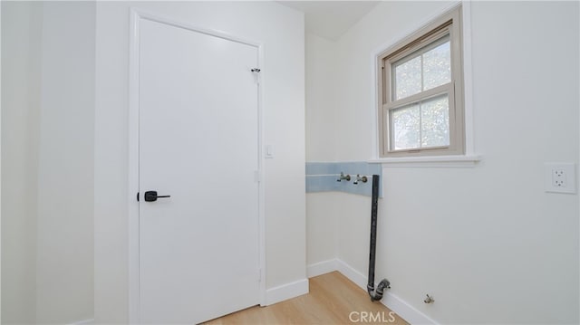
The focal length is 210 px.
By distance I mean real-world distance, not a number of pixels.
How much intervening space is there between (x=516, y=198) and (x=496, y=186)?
0.31 feet

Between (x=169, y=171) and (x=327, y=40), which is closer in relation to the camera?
(x=169, y=171)

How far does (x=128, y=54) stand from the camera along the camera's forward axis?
135cm

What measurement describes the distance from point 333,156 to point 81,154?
217 centimetres

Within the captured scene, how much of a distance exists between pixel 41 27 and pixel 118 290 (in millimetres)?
1756

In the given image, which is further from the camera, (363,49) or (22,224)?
(363,49)

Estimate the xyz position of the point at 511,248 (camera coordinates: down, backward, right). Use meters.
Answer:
(0.44, -1.06, 1.13)

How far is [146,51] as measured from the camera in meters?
1.40

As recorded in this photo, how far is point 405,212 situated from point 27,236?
2.56 meters

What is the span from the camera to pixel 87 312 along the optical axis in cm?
143

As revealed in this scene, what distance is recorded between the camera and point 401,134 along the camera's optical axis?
1784mm

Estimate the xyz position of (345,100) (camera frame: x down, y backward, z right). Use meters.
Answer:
(-0.69, -2.28, 0.61)

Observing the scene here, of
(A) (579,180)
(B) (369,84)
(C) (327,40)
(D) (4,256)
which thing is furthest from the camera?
(C) (327,40)

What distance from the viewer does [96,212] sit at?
1.27 meters

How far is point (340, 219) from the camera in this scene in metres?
2.37

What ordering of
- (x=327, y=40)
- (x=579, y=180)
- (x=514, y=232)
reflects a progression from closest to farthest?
(x=579, y=180) → (x=514, y=232) → (x=327, y=40)

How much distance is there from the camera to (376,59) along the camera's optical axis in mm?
1920

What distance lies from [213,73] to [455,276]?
216cm

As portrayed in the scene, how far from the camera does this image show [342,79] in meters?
2.34

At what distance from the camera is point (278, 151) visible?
1847mm

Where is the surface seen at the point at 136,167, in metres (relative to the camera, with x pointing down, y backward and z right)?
(0.04, -1.36, -1.00)

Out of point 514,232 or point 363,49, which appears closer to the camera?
point 514,232

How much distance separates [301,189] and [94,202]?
1.47 metres
